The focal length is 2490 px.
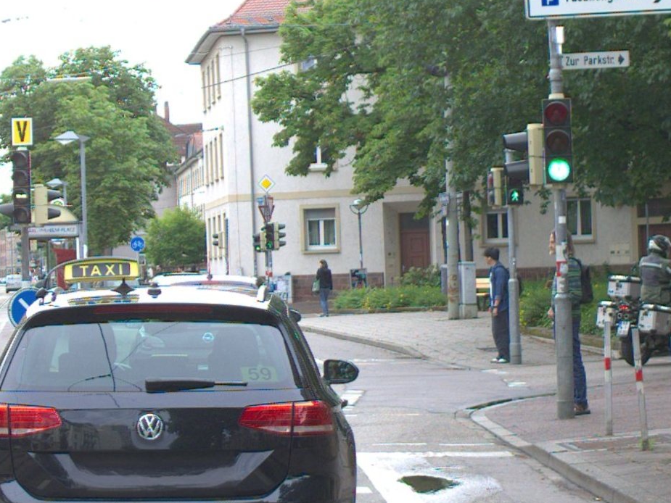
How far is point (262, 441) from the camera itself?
10.1 m

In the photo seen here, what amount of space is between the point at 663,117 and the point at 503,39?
11.3 ft

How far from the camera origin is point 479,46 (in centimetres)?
4473

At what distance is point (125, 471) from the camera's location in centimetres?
1005

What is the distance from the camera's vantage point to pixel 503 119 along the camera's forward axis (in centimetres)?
4431

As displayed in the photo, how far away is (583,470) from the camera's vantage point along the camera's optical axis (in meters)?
18.8

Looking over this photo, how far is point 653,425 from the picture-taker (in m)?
23.1

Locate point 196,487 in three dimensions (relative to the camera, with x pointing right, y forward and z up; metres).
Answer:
(-0.56, 10.05, -0.95)

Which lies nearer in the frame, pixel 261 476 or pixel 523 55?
pixel 261 476

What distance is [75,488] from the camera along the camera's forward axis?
32.9ft

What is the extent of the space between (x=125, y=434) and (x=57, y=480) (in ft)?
1.12

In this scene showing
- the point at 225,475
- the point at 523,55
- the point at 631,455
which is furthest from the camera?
the point at 523,55

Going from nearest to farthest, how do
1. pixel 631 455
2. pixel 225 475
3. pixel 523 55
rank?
1. pixel 225 475
2. pixel 631 455
3. pixel 523 55

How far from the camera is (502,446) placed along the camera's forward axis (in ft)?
72.7

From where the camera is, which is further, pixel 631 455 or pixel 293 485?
pixel 631 455

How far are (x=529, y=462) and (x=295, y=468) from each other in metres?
10.2

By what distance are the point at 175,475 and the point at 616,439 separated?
11555 millimetres

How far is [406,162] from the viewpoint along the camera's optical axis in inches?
2894

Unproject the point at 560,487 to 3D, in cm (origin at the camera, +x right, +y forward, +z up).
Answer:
(163, 1810, -170)

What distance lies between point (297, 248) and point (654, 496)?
62.9 metres

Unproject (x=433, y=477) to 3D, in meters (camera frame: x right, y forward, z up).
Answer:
(0.74, 18.93, -1.71)

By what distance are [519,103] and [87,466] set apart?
35.0m
